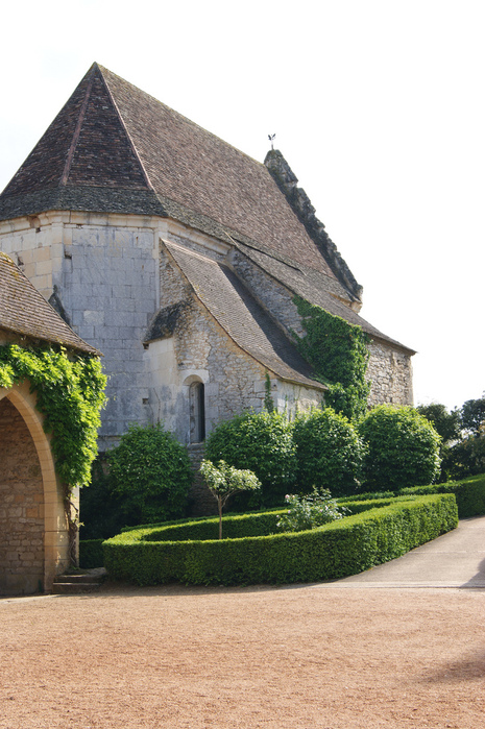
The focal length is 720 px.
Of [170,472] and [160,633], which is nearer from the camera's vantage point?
[160,633]

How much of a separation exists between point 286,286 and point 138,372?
241 inches

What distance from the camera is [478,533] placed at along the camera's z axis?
619 inches

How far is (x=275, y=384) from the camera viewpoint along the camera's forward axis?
62.2 feet

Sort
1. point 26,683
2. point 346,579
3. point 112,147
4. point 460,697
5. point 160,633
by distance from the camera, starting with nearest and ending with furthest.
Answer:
1. point 460,697
2. point 26,683
3. point 160,633
4. point 346,579
5. point 112,147

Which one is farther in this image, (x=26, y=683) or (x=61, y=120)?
(x=61, y=120)

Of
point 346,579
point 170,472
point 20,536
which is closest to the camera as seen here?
point 346,579

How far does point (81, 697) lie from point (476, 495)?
56.7ft

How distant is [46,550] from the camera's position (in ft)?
45.7

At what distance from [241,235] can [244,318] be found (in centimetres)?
539

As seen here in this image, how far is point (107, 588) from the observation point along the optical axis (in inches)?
503

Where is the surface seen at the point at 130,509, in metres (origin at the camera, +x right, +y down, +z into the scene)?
(-2.75, 3.57, 17.64)

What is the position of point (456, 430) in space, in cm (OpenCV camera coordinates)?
(884, 272, 2966)

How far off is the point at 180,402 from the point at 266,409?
108 inches

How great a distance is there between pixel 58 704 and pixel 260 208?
85.4 ft

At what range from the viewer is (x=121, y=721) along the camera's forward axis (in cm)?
515

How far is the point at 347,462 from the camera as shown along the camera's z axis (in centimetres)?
1875

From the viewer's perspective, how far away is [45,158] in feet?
74.5

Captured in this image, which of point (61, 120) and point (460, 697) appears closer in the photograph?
point (460, 697)

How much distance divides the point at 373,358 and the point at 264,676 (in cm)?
2081

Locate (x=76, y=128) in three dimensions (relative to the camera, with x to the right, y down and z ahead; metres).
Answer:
(-5.28, -7.50, 22.81)

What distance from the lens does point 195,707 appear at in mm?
5309

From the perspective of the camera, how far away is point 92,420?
14.4 m
